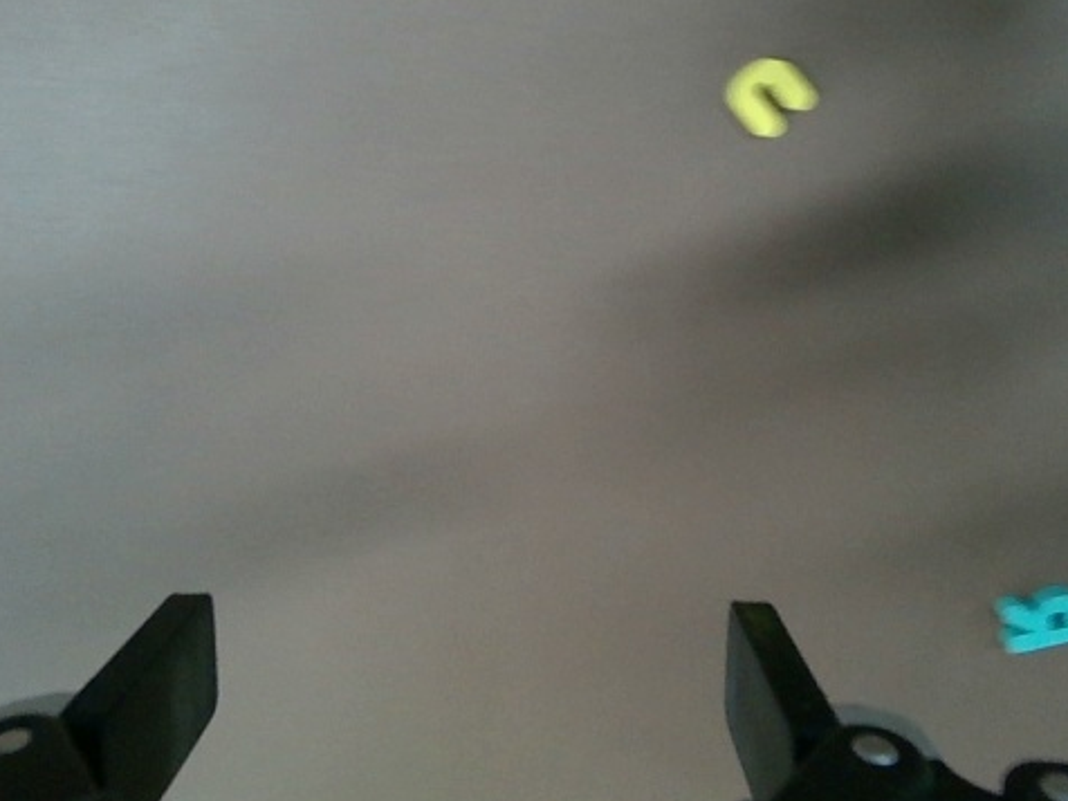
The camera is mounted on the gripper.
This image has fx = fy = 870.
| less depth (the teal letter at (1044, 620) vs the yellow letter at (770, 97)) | the yellow letter |
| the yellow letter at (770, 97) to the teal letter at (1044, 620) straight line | 260 mm |
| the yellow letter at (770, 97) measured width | 28 mm |
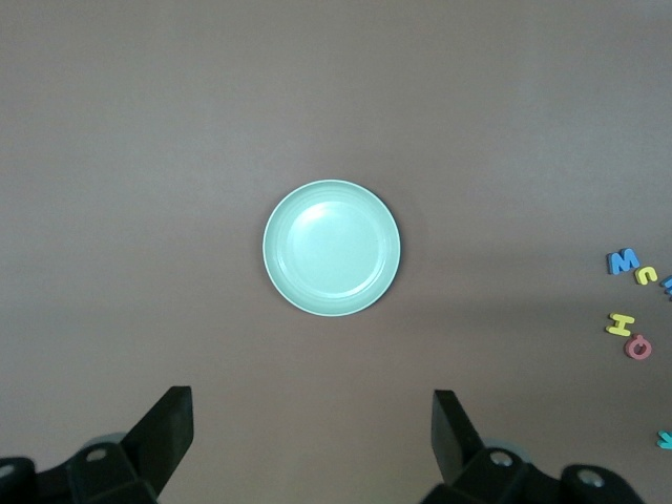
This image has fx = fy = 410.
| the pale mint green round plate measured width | 200 mm |
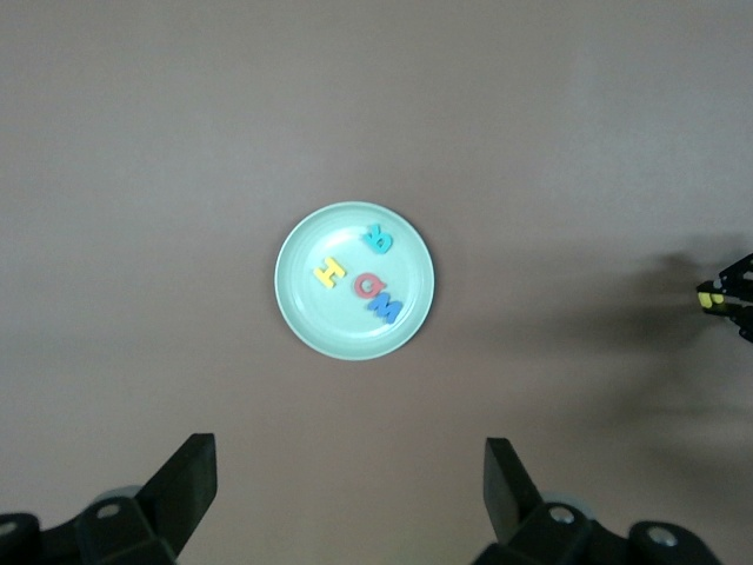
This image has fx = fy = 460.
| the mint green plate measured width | 200 mm |
